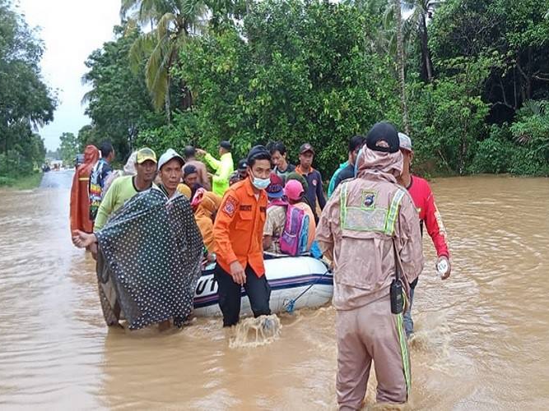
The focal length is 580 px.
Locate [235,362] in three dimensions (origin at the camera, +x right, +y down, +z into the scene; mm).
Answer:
(-299, 1214, 4490)

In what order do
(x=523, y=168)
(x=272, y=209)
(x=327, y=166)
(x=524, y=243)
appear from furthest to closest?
1. (x=523, y=168)
2. (x=327, y=166)
3. (x=524, y=243)
4. (x=272, y=209)

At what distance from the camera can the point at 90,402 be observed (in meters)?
3.88

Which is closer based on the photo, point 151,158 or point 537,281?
point 151,158

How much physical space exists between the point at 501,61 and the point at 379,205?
73.8 ft

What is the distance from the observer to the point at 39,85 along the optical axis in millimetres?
36397

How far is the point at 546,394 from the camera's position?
3630mm

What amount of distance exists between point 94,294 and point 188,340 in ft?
8.04

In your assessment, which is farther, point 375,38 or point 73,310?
point 375,38

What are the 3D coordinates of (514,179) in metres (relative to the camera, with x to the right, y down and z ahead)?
(8.46, -0.92, 20.13)

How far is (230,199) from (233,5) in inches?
524

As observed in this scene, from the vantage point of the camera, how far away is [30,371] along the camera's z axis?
448 cm

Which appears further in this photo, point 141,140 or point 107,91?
point 107,91

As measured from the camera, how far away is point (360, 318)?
293 cm

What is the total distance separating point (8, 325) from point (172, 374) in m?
2.37

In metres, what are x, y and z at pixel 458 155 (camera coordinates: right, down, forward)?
(7.59, -2.06, 23.66)

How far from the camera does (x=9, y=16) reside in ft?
108

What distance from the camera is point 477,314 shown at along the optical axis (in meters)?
5.41

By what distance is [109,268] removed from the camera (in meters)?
4.82

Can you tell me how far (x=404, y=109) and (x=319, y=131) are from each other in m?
6.45

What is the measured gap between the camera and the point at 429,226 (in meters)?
4.04

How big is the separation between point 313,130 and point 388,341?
12.7m

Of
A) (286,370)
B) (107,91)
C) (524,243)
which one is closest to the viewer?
(286,370)
